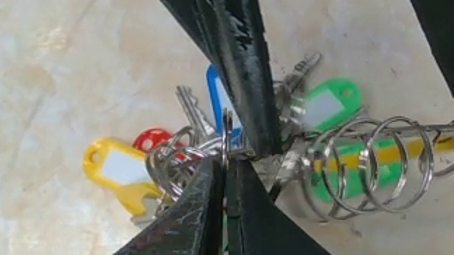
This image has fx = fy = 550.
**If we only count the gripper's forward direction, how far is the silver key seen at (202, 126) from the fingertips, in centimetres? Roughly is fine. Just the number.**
8

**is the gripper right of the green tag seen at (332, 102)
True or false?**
false

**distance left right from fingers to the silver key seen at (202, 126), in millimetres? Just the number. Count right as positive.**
-16

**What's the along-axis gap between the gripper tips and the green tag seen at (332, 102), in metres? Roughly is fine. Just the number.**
0.09

